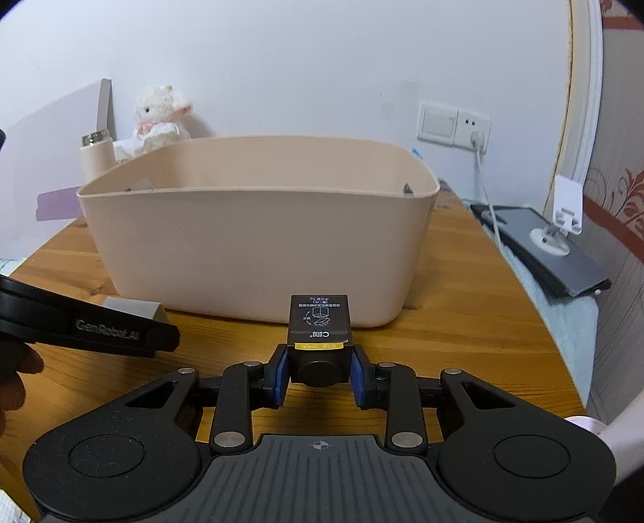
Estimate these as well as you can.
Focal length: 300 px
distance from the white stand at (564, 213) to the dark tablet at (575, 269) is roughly 4 inches
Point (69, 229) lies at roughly 16 inches from the camera.
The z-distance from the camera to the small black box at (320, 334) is 5 inches.
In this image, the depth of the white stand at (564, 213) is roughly 16 inches.
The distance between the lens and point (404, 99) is 22 inches.
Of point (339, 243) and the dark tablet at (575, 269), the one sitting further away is the dark tablet at (575, 269).
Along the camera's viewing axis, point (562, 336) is 16 inches out.
